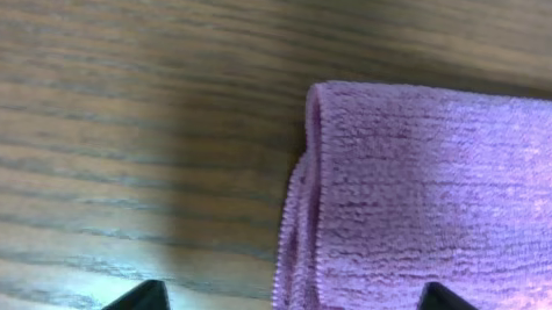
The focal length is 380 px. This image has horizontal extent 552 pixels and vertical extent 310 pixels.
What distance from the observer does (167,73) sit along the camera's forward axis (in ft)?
0.486

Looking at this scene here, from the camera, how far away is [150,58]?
147 millimetres

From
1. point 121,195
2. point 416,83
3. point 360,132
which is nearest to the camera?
point 360,132

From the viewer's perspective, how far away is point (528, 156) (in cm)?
12.9

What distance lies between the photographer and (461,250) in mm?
119

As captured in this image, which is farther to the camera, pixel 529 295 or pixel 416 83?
pixel 416 83

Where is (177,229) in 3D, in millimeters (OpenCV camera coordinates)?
(-38, 29, 146)

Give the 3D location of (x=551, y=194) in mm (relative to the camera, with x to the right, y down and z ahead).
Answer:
(98, 14, 129)

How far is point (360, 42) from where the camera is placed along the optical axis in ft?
0.529

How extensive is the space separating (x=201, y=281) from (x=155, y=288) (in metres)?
0.062

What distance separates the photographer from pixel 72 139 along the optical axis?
0.142 m

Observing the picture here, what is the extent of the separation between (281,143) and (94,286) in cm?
8.9

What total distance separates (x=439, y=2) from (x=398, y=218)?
108 mm

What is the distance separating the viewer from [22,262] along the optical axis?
13.8cm

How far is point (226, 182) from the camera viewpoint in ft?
0.492

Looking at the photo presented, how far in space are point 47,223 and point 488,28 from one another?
0.203 meters

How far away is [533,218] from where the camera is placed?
0.126 metres

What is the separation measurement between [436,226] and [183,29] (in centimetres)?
11.7

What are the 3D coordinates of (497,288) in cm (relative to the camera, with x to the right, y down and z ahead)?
(7.3, 4.4, 11.9)

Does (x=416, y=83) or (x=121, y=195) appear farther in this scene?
(x=416, y=83)

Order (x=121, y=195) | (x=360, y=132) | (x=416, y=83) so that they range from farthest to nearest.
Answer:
(x=416, y=83)
(x=121, y=195)
(x=360, y=132)

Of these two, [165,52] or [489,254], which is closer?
[489,254]

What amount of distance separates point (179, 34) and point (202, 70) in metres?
0.016
